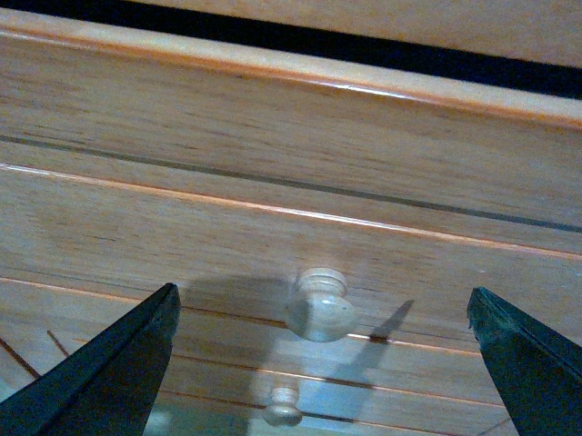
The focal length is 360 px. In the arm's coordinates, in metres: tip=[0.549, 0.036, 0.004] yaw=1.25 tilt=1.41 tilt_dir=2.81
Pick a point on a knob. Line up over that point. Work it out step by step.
Knob: pixel (320, 308)
Going straight down, the gripper lands at: (313, 330)
Offset right in the picture ≈ 0.002 m
Offset up in the picture ≈ 0.005 m
Picture right, in the arm's axes = (cos(yaw), sin(yaw)) = (cos(1.25), sin(1.25)) = (0.315, 0.949)
Picture up, in the arm's axes = (-sin(yaw), cos(yaw)) = (-0.949, 0.315)
Move = offset right × picture right + offset up × picture up = 0.002 × (0.315, 0.949) + 0.005 × (-0.949, 0.315) = (-0.004, 0.003) m
Target = tip + move = (0.549, 0.036) + (-0.004, 0.003) = (0.545, 0.039) m
Distance to move = √((-0.004)² + 0.003²) = 0.005 m
Lined up before moving (within 0.02 m)? 0.005 < 0.02, so yes
